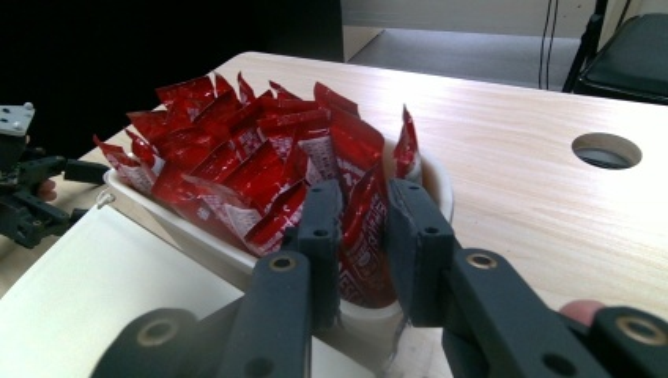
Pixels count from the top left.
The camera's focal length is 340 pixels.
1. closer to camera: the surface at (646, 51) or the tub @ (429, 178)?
the tub @ (429, 178)
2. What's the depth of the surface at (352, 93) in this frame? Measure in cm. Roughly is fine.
45 centimetres
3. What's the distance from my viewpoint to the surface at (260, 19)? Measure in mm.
1529 millimetres
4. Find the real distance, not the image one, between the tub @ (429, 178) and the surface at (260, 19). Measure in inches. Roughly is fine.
64 inches
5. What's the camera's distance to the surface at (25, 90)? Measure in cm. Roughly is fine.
99 centimetres
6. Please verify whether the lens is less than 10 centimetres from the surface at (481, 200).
nope
